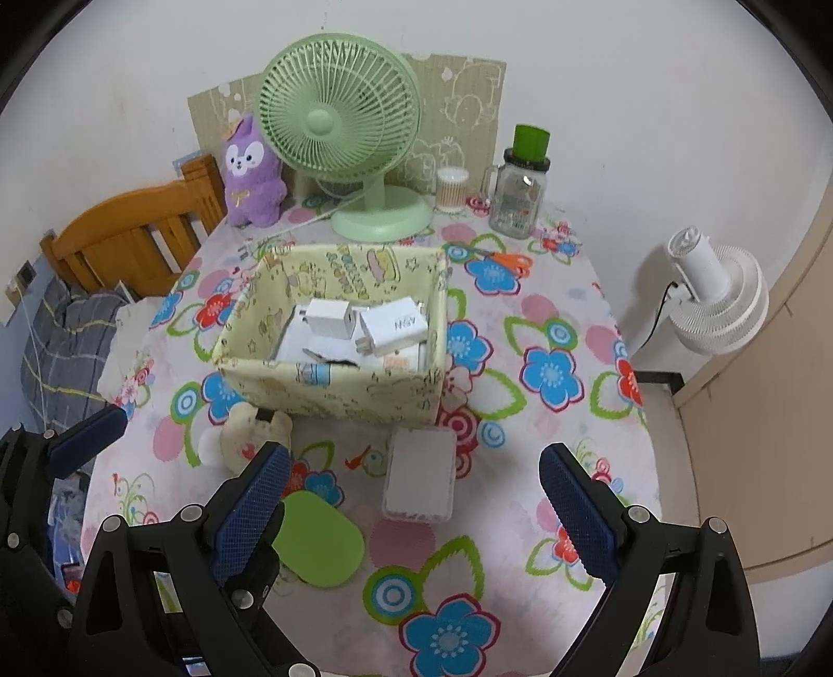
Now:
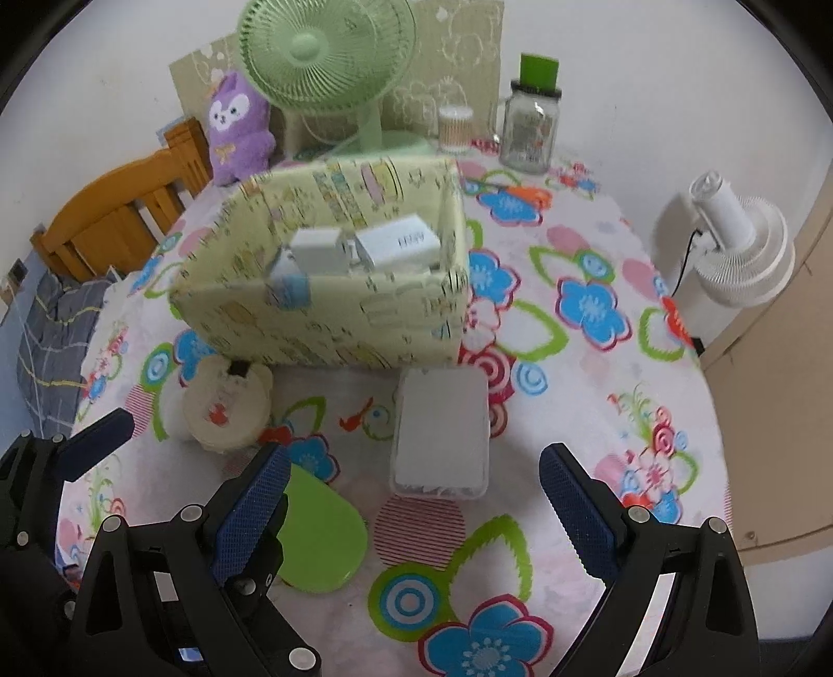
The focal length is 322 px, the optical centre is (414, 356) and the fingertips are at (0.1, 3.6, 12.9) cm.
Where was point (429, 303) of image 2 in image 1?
[415, 390]
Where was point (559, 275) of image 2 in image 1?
[527, 344]
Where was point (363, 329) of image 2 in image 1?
[366, 401]
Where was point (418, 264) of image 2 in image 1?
[410, 340]
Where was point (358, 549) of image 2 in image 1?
[357, 555]
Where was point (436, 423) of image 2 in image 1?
[416, 468]
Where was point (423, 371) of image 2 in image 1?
[409, 429]
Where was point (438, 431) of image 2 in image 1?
[417, 474]
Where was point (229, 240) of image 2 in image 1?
[256, 308]
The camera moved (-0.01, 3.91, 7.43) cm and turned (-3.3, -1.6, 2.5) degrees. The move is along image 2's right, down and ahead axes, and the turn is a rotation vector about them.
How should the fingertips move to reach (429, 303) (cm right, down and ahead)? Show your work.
In image 1: (415, 390)
Lens distortion: small
Corrected for the turn = (415, 390) rotated by (3.3, 1.6, -2.5) degrees = (425, 371)
Parallax in y = 371 - 303 = 68 px
Pixels from centre = 371 - 356 = 15 px
Depth = (focal length * move down - pixels from centre * move ahead) / parallax = (322 * 3.91 - 15 * 7.43) / 68 = (1259.02 - 111.45) / 68 = 1147.57 / 68 = 16.9 cm
Right of the camera = (x - centre x) * depth / focal length = (429 - 414) * 16.9 / 322 = 0.8 cm
Down from the camera = (y - centre y) * depth / focal length = (303 - 356) * 16.9 / 322 = -2.8 cm
Offset = (right, down, depth) - fingertips = (0.8, -2.8, 16.9) - (0.1, 3.6, 12.9) = (0.7, -6.4, 4.0) cm
Between the fingers? no
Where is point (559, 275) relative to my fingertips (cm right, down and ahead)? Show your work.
In image 1: (527, 344)
Lens distortion: too large to triangulate
Estimated depth ≈ 29.0 cm
Right of the camera ≈ 14.5 cm
Down from the camera ≈ -8.1 cm
Offset = (right, down, depth) - fingertips = (14.5, -8.1, 29.0) - (0.1, 3.6, 12.9) = (14.4, -11.7, 16.1) cm
Between the fingers? no
